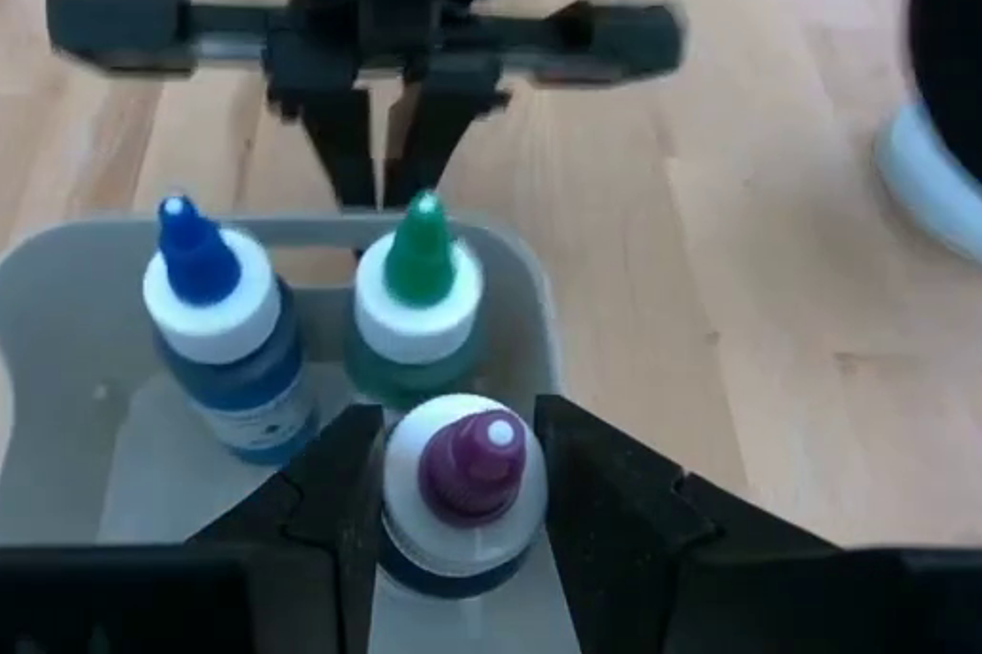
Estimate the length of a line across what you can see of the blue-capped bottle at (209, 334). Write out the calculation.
Physical size ≈ 3.1 cm
Edge pixels: (159, 350), (294, 309)
Size in pixels = sqrt((294 - 159)^2 + (350 - 309)^2) = 141 px
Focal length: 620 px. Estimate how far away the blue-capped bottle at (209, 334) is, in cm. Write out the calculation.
Depth = focal length * physical size / size in pixels = 620 * 3.1 / 141 = 13.6 cm
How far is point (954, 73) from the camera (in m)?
0.234
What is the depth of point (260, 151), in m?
0.275
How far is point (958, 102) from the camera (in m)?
0.238
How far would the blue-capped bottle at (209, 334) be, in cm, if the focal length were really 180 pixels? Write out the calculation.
Depth = focal length * physical size / size in pixels = 180 * 3.1 / 141 = 4.0 cm
